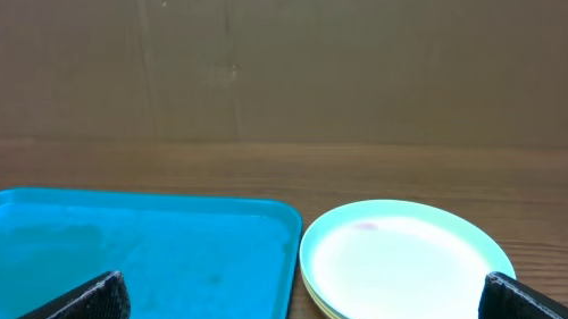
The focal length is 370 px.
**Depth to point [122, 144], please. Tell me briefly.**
Around 66.1 centimeters.

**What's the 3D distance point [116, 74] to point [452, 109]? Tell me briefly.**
It comes to 56.6 centimeters.

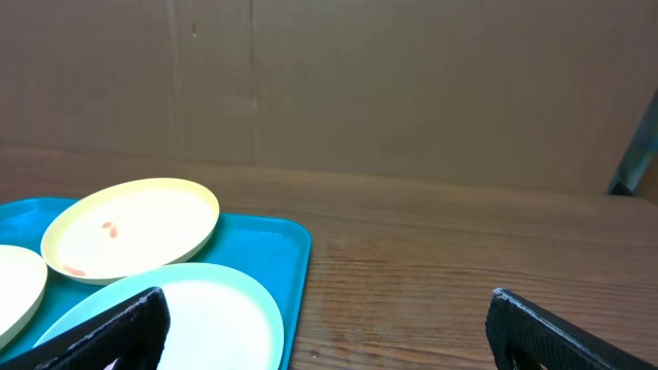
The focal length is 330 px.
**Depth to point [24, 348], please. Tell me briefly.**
Around 27.0 centimeters.

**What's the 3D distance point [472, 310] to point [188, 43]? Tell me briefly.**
It comes to 58.1 centimeters.

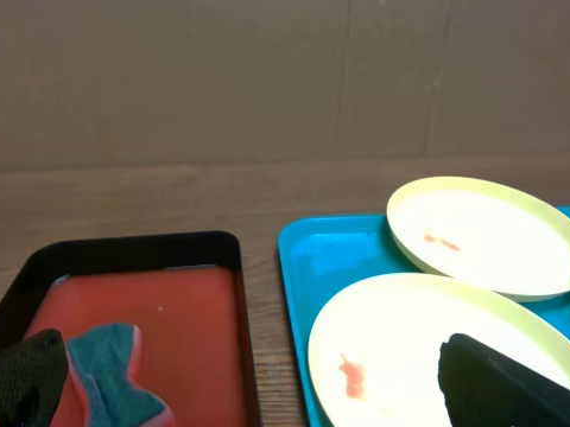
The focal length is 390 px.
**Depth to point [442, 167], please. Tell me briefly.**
Around 60.7 centimeters.

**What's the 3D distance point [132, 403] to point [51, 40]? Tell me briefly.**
It comes to 50.3 centimeters.

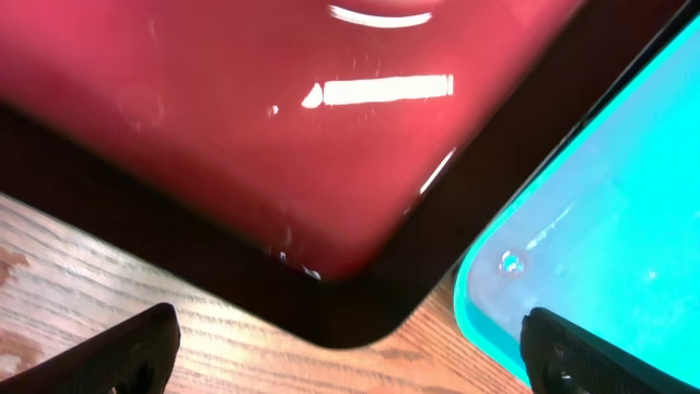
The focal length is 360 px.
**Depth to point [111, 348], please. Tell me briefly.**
Around 6.9 centimeters.

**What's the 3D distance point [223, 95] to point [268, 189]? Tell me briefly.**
It comes to 3.9 centimeters.

